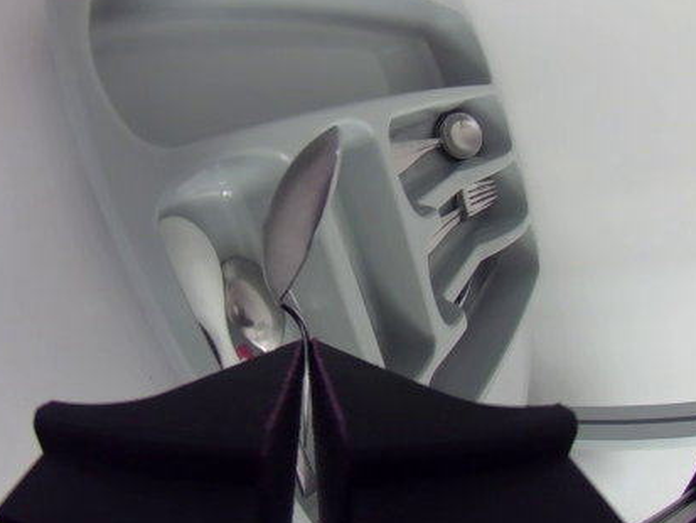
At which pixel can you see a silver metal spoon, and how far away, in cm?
[299,218], 9.7 cm

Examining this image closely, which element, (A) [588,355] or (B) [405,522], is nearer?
(B) [405,522]

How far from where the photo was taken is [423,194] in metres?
0.25

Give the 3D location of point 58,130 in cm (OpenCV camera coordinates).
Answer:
(-10.2, -4.6, 10.2)

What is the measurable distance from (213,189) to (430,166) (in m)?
0.20

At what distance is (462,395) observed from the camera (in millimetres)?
235

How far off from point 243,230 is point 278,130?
0.152 ft

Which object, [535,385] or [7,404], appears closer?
[7,404]

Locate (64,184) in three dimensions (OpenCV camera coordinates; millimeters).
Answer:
(-98, -26, 105)

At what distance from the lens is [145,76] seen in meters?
0.13

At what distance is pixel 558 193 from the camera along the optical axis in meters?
0.59

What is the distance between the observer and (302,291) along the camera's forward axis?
6.24 inches

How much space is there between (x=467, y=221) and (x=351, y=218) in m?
0.18

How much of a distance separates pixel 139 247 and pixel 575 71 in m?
0.64

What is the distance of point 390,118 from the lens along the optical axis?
179mm

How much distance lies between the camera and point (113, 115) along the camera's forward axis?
0.09 meters

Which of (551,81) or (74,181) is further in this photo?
(551,81)

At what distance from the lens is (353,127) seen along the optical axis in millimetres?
163
